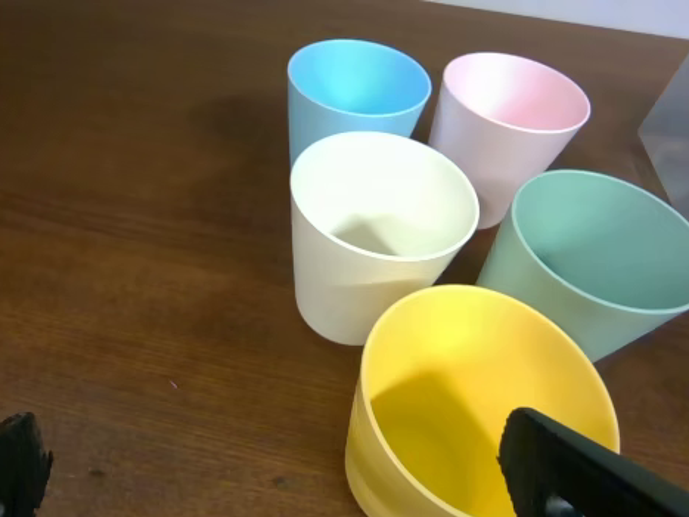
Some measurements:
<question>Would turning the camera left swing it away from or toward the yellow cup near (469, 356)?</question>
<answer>away from</answer>
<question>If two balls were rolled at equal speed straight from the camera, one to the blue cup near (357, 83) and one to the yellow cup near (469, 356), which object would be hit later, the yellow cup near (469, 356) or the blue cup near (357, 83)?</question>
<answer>the blue cup</answer>
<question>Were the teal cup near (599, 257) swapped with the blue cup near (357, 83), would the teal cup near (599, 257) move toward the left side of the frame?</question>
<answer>yes</answer>
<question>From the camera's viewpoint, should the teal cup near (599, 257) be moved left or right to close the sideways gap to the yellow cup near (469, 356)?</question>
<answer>left</answer>
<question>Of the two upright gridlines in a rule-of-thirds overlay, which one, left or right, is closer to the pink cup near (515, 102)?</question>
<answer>right</answer>
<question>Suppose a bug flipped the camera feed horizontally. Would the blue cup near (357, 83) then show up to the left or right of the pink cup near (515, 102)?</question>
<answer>right</answer>
